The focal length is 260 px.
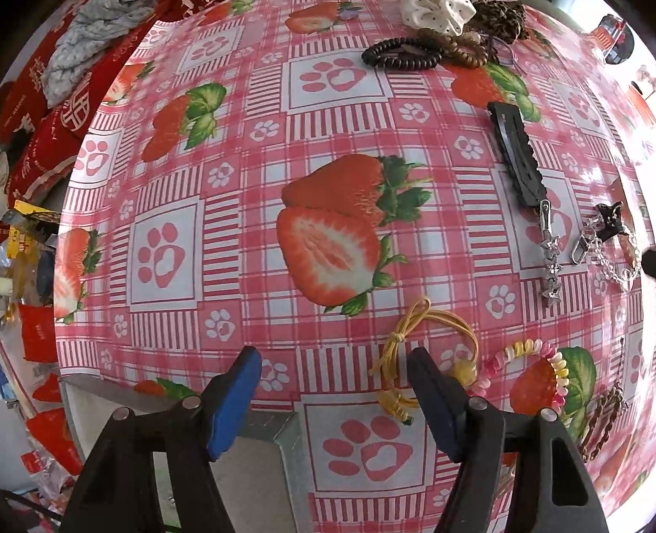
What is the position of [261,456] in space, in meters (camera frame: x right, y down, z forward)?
(-0.030, 0.082, 0.089)

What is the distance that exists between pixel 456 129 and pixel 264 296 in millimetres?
156

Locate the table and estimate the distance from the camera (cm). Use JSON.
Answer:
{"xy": [338, 119], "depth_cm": 14.8}

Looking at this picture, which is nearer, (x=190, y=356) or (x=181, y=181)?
(x=190, y=356)

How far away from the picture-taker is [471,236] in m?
0.126

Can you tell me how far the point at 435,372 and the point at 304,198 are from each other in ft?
0.357

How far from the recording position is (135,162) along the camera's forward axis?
17.3cm

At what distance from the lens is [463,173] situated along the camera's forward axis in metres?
0.132

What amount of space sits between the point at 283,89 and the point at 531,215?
0.189m

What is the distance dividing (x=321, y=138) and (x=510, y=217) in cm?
12.3

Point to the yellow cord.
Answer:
[419, 332]

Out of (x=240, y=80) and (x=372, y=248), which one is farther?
(x=240, y=80)

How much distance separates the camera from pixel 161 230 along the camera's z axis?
6.04 inches

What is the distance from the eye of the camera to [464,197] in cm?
13.0

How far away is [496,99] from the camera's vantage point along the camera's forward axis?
0.450 feet

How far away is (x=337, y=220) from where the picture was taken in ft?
0.450

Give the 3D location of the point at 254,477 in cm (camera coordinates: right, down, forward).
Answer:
(-3.5, 9.8, 8.9)

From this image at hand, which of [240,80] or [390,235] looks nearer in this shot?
[390,235]

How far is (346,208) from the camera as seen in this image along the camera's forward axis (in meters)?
0.137
